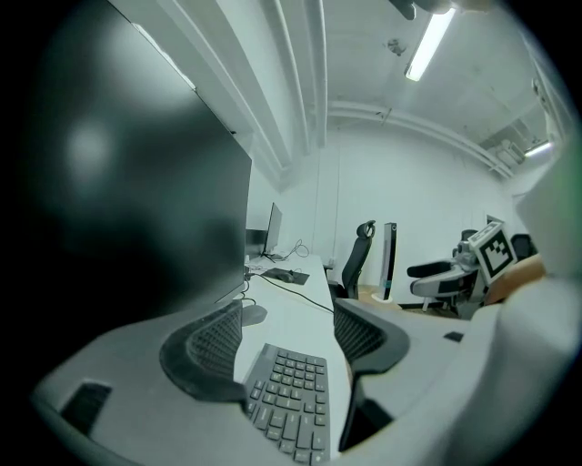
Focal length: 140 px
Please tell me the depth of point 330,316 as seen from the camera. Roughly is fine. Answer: Point 330,316 sits about 42 cm away.
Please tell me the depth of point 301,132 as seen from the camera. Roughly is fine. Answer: Point 301,132 sits about 121 cm away.
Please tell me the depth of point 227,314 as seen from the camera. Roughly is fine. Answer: Point 227,314 sits about 7 cm away.
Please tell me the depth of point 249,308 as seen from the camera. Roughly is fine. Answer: Point 249,308 sits about 38 cm away.
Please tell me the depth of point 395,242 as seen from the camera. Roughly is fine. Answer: Point 395,242 sits about 119 cm away.
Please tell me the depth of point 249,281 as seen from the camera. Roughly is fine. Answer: Point 249,281 sits about 64 cm away.
